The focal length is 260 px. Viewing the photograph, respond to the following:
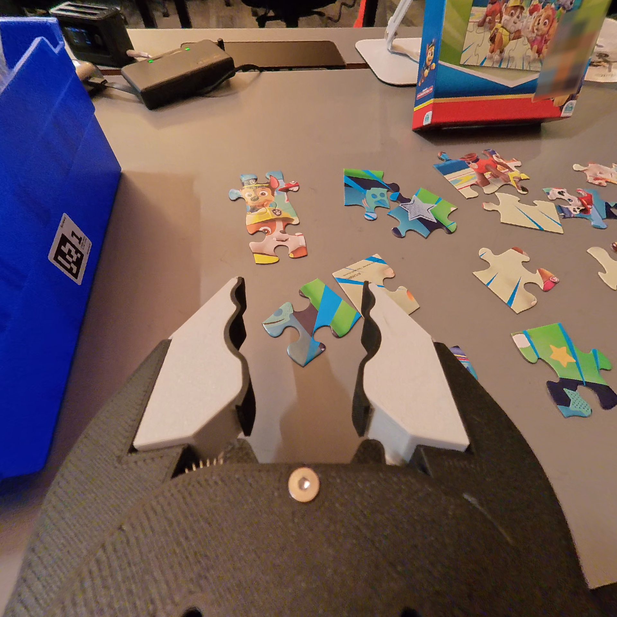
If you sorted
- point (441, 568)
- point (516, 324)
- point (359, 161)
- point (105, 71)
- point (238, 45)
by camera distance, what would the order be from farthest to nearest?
point (238, 45), point (105, 71), point (359, 161), point (516, 324), point (441, 568)

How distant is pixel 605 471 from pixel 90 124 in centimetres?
43.0

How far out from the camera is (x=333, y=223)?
0.24 metres

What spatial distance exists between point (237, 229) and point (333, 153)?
0.496ft

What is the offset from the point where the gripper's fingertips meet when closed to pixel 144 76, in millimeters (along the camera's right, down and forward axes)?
(-197, -264, 159)

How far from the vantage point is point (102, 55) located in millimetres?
360

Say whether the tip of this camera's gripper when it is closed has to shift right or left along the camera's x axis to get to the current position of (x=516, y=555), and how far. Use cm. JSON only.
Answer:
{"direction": "right", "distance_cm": 3.4}

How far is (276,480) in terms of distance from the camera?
0.05m

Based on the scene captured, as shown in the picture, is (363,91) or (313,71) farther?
(313,71)

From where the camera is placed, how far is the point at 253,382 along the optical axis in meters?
0.17

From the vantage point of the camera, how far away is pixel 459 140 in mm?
314

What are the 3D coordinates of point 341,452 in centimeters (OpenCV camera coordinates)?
(1.9, 8.3, 15.0)

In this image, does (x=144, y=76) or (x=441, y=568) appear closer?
(x=441, y=568)

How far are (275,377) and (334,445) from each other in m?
0.05

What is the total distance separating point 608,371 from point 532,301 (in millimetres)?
63

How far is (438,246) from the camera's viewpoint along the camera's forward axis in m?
0.23

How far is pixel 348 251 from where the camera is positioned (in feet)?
0.74

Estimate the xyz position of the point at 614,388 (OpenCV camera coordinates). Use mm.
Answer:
(205, 54, 173)

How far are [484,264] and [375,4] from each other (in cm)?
205.8

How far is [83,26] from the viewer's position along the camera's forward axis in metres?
0.34

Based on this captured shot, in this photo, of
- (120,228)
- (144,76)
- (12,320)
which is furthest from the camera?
(144,76)

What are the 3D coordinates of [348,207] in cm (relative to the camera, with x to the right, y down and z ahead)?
(3.8, -9.8, 25.1)

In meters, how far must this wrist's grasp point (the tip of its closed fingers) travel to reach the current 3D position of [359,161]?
0.21

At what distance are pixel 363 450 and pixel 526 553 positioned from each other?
3.1 cm

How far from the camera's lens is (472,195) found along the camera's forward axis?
0.27 meters

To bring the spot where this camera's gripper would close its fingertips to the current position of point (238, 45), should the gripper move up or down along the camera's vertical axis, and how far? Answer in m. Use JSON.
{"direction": "up", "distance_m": 0.419}

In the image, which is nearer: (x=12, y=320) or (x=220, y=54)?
(x=12, y=320)
